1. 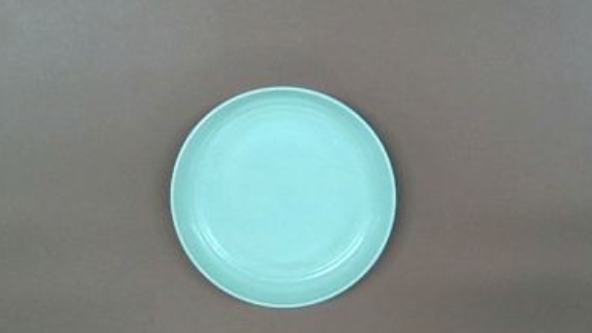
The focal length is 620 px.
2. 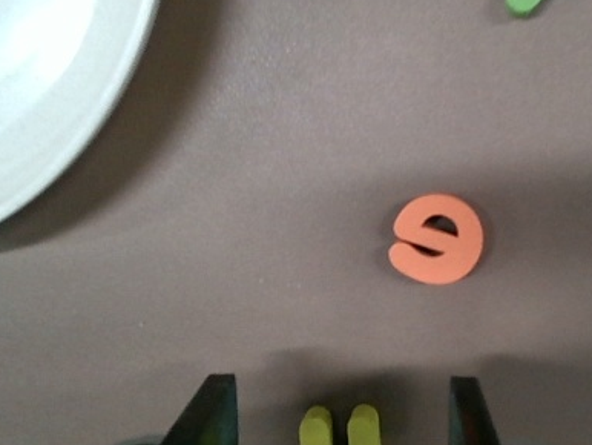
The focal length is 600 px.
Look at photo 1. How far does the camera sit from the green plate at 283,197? 22 inches
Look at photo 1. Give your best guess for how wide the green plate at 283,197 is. 8 inches
